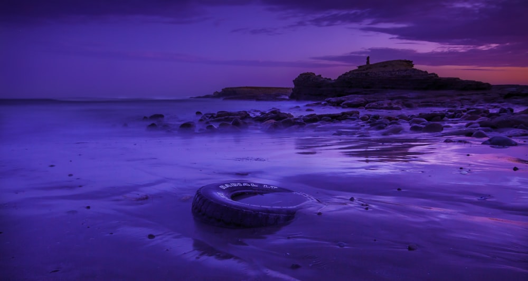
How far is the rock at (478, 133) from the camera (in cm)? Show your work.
Edges: (471, 135), (488, 135)
True size ≈ 30.7 cm
Size in pixels = 488 − 471 = 17 px
Focal length ≈ 360 px
Depth = focal length × true size ÷ size in pixels = 360 × 30.7 ÷ 17 = 650.1 cm
